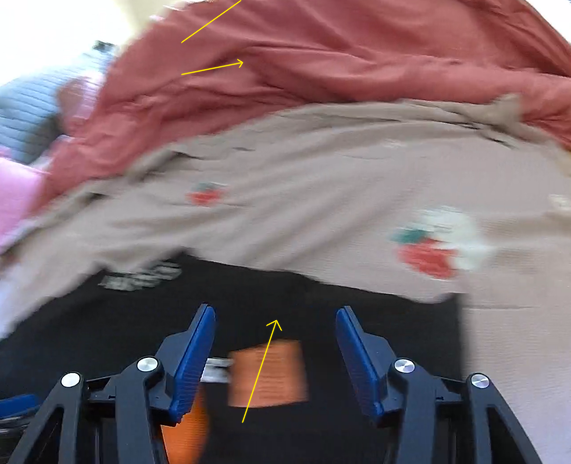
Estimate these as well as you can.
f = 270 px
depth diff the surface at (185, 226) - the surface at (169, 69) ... -13.5 centimeters
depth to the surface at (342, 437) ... 12.5 centimeters
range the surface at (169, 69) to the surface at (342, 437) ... 64.3 centimeters
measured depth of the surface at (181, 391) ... 6.8 centimeters
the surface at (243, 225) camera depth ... 31.5 centimeters
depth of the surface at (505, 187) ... 25.8 centimeters
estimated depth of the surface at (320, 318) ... 19.9 centimeters
